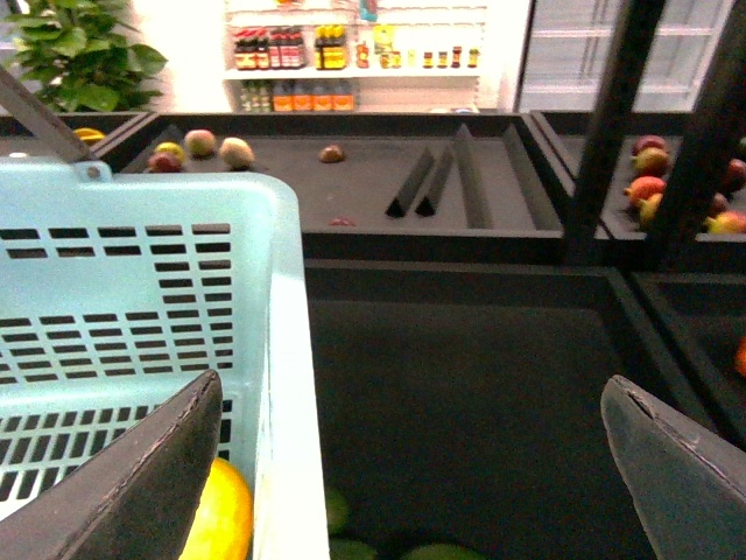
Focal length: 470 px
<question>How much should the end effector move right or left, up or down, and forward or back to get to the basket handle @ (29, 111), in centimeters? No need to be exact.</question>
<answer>left: 20 centimetres / up: 3 centimetres / forward: 19 centimetres</answer>
